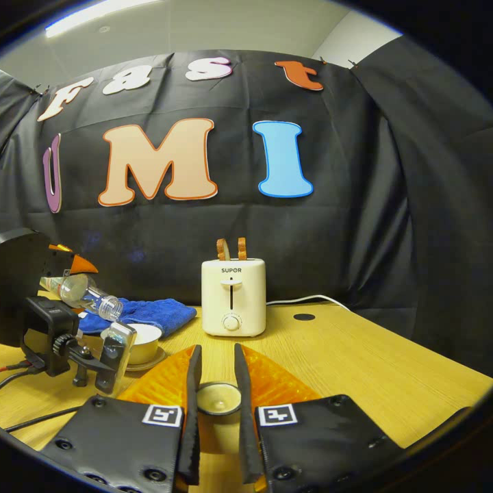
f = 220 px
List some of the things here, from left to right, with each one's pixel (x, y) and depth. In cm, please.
purple letter U: [53, 181]; 59.3 cm
white bowl: [144, 348]; 25.6 cm
blue towel: [168, 315]; 44.6 cm
beige letter M: [183, 150]; 60.3 cm
white toaster: [233, 302]; 39.8 cm
blue letter I: [285, 178]; 60.1 cm

